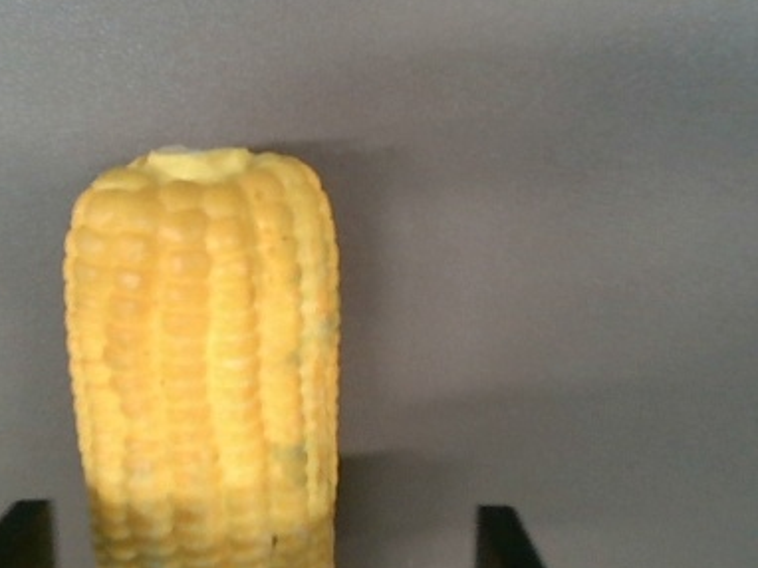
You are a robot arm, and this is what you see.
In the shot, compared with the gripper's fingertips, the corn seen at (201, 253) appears higher.
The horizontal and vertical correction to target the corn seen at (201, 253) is 0.9 cm to the left and 6.3 cm up.
